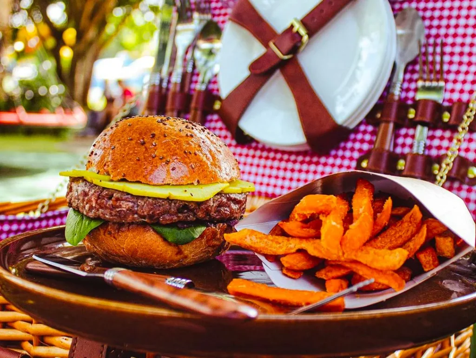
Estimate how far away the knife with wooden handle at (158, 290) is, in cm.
26.0
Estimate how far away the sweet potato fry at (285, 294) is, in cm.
30.7
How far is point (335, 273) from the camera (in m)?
0.333
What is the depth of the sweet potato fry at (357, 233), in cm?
31.8
